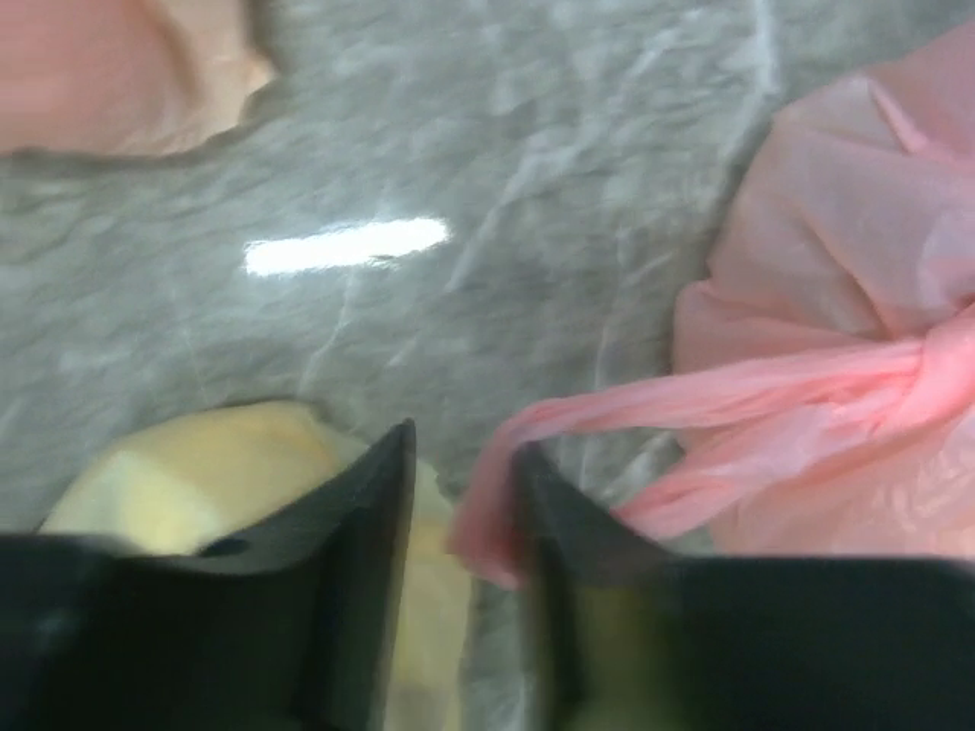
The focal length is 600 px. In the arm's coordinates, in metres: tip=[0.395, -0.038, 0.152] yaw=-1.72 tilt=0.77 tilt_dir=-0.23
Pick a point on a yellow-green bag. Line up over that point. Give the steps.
Yellow-green bag: at (200, 472)
Where the gripper would land: (453, 374)
Gap right in the image ≈ -0.089 m
Gap up in the image ≈ -0.025 m
Image right, in the arm's axes = (cos(yaw), sin(yaw)) = (cos(-1.72), sin(-1.72)) = (-0.149, -0.989)
Image up, in the arm's axes = (-sin(yaw), cos(yaw)) = (0.989, -0.149)
Move = gap right · image right + gap up · image up = -0.089 · (-0.149, -0.989) + (-0.025) · (0.989, -0.149) = (-0.011, 0.092) m
New position = tip + move = (0.395, -0.038) + (-0.011, 0.092) = (0.384, 0.054) m
Length of the move = √((-0.011)² + 0.092²) = 0.093 m
Lined up before moving (within 0.02 m)? 0.093 ≥ 0.02, so no
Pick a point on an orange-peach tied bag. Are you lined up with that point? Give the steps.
Orange-peach tied bag: at (122, 69)
Where the gripper would land: (453, 374)
Gap right in the image ≈ -0.116 m
Gap up in the image ≈ 0.114 m
Image right, in the arm's axes = (cos(yaw), sin(yaw)) = (cos(-1.72), sin(-1.72)) = (-0.149, -0.989)
Image up, in the arm's axes = (-sin(yaw), cos(yaw)) = (0.989, -0.149)
Move = gap right · image right + gap up · image up = -0.116 · (-0.149, -0.989) + 0.114 · (0.989, -0.149) = (0.130, 0.098) m
New position = tip + move = (0.395, -0.038) + (0.130, 0.098) = (0.525, 0.060) m
Length of the move = √(0.130² + 0.098²) = 0.163 m
Lined up (within 0.02 m)? 0.163 ≥ 0.02, so no
